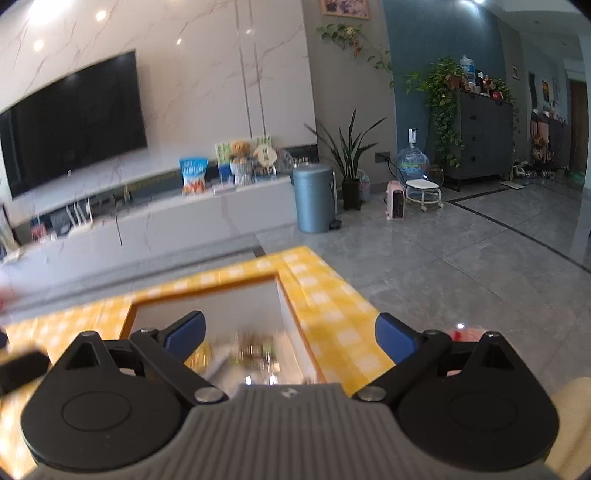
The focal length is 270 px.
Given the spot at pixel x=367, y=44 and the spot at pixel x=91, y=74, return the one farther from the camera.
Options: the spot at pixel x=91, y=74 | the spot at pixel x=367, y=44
the spot at pixel x=367, y=44
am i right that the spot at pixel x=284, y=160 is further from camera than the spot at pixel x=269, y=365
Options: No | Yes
Yes
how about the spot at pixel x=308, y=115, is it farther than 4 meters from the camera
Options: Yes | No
No
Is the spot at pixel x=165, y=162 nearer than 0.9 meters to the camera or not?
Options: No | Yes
No
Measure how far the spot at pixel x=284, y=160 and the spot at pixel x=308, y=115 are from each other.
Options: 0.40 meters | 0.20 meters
0.40 meters
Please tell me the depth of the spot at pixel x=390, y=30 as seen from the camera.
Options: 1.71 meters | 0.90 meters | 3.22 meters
1.71 meters
